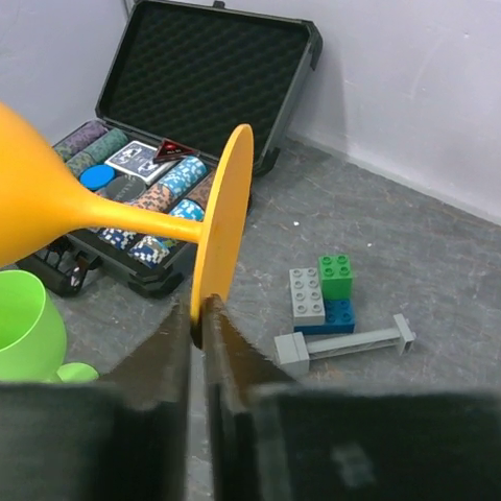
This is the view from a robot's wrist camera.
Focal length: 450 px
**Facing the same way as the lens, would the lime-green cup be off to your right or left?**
left

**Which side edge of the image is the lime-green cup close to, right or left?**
left

